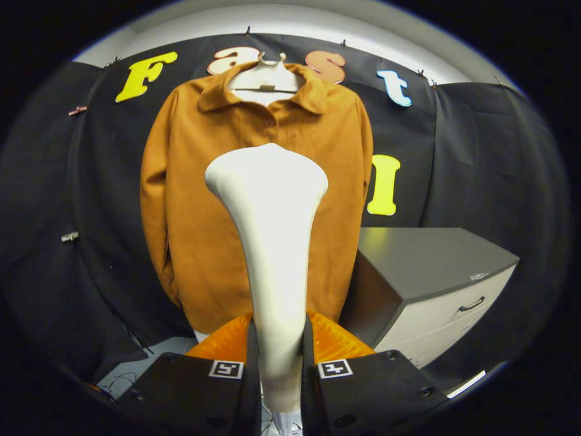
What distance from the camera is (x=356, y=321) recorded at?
12.88 inches

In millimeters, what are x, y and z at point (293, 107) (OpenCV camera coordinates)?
(7, -218, 297)

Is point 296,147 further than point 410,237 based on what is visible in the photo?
No

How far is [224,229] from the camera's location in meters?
0.33

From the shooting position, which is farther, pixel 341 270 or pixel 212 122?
pixel 341 270

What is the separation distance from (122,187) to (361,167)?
79.0 cm

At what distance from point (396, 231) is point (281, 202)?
1.538ft

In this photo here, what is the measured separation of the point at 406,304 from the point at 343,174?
0.26 m

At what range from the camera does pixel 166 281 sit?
354mm

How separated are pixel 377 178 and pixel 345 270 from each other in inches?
25.03

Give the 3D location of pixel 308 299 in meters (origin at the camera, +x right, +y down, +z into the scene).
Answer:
(0.037, 0.184, 0.369)

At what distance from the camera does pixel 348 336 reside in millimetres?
92

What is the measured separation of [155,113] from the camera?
1.711 feet

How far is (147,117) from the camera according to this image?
517mm

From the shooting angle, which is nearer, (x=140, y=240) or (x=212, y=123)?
(x=212, y=123)

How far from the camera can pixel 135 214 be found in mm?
594

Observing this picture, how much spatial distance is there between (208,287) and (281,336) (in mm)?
277

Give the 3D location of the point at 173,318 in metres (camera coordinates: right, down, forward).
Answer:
(-0.606, 0.593, 0.785)

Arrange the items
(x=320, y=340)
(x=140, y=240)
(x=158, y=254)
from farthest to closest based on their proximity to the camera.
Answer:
1. (x=140, y=240)
2. (x=158, y=254)
3. (x=320, y=340)

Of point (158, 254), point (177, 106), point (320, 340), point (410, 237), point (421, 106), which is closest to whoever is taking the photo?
point (320, 340)

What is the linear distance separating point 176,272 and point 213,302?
0.10 meters

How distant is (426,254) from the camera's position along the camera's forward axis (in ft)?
1.13

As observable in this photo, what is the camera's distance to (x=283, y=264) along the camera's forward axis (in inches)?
4.28
